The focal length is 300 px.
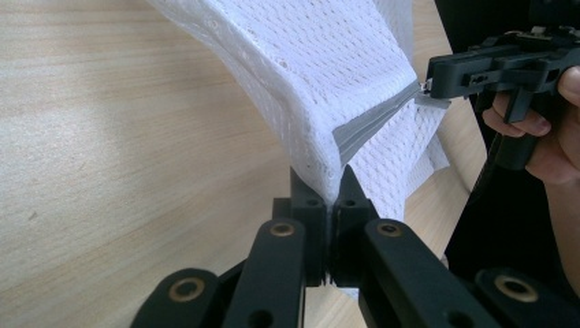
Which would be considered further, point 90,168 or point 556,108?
point 556,108

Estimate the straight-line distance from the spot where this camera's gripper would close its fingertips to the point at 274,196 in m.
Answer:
0.04

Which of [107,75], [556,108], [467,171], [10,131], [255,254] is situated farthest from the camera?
[467,171]

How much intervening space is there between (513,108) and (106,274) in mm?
254

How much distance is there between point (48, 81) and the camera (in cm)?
9.4

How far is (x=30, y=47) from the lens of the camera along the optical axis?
9.2 cm

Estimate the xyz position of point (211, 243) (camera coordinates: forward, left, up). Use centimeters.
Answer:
(12.3, 3.3, -3.3)

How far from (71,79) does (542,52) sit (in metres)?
0.26

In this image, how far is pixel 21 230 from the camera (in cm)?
8.3

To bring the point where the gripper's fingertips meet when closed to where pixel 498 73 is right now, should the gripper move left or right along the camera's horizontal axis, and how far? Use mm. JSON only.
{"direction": "right", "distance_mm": 123}

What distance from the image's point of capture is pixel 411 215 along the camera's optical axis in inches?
10.29

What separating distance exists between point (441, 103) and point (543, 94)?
7.0cm

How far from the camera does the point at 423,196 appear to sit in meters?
0.29

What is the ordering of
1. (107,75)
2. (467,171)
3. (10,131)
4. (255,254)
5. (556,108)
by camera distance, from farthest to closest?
(467,171), (556,108), (107,75), (10,131), (255,254)

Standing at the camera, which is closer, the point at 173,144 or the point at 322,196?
the point at 322,196

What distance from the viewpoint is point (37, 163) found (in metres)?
0.09

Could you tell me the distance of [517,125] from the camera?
0.746 ft

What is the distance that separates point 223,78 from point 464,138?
0.42 m

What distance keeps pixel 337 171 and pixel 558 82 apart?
198mm

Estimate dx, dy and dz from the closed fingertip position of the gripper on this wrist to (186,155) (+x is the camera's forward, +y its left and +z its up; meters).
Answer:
(0.009, 0.052, 0.011)

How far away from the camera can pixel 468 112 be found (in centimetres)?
49.0

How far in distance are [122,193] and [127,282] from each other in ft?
0.10

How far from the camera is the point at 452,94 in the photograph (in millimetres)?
194

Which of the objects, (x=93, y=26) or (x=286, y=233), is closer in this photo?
(x=286, y=233)

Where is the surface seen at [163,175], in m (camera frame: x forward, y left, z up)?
(0.114, 0.049, -0.004)

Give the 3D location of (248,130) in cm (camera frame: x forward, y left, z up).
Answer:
(14.8, 2.1, 1.7)

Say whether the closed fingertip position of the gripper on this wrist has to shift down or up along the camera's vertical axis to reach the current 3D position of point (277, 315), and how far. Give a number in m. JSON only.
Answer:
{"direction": "down", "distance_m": 0.017}
